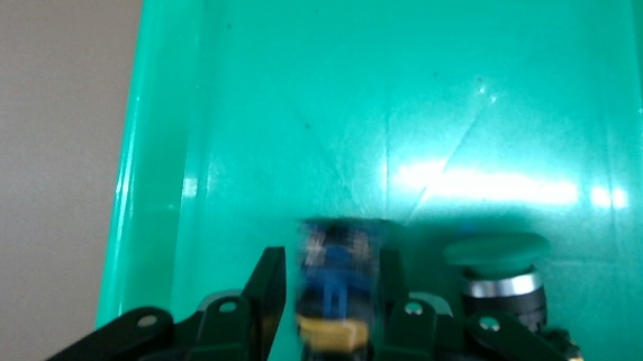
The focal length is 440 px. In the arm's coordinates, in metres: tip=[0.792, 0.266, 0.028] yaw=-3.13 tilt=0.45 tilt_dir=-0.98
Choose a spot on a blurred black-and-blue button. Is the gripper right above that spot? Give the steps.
Blurred black-and-blue button: pixel (337, 278)
Where the gripper would land: (333, 276)
Offset right in the image ≈ 0.010 m
Offset up in the image ≈ 0.002 m
Image right, in the arm's axes = (cos(yaw), sin(yaw)) = (cos(-3.13), sin(-3.13)) = (-1.000, -0.012)
Image up, in the arm's axes = (-sin(yaw), cos(yaw)) = (0.012, -1.000)
Move = offset right * image right + offset up * image up = 0.010 * (-1.000, -0.012) + 0.002 * (0.012, -1.000) = (-0.010, -0.002) m
New position = tip + move = (0.792, 0.266) + (-0.010, -0.002) = (0.782, 0.264) m
Distance to move = sqrt((-0.010)^2 + (-0.002)^2) = 0.010 m
Lined up (within 0.02 m)? 0.010 < 0.02, so yes
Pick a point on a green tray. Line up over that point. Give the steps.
Green tray: pixel (451, 50)
Where the gripper would land: (333, 276)
Offset right in the image ≈ 0.049 m
Offset up in the image ≈ 0.096 m
Image right, in the arm's axes = (cos(yaw), sin(yaw)) = (cos(-3.13), sin(-3.13)) = (-1.000, -0.012)
Image up, in the arm's axes = (-sin(yaw), cos(yaw)) = (0.012, -1.000)
Move = offset right * image right + offset up * image up = 0.049 * (-1.000, -0.012) + 0.096 * (0.012, -1.000) = (-0.048, -0.097) m
New position = tip + move = (0.792, 0.266) + (-0.048, -0.097) = (0.744, 0.169) m
Distance to move = sqrt((-0.048)^2 + (-0.097)^2) = 0.108 m
Lined up before the move (within 0.02 m)? 0.108 >= 0.02, so no
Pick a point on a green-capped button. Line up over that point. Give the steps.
Green-capped button: pixel (501, 269)
Where the gripper would land: (333, 276)
Offset right in the image ≈ 0.061 m
Offset up in the image ≈ 0.002 m
Image right, in the arm's axes = (cos(yaw), sin(yaw)) = (cos(-3.13), sin(-3.13)) = (-1.000, -0.012)
Image up, in the arm's axes = (-sin(yaw), cos(yaw)) = (0.012, -1.000)
Move = offset right * image right + offset up * image up = 0.061 * (-1.000, -0.012) + 0.002 * (0.012, -1.000) = (-0.061, -0.003) m
New position = tip + move = (0.792, 0.266) + (-0.061, -0.003) = (0.731, 0.263) m
Distance to move = sqrt((-0.061)^2 + (-0.003)^2) = 0.061 m
Lined up before the move (within 0.02 m)? 0.061 >= 0.02, so no
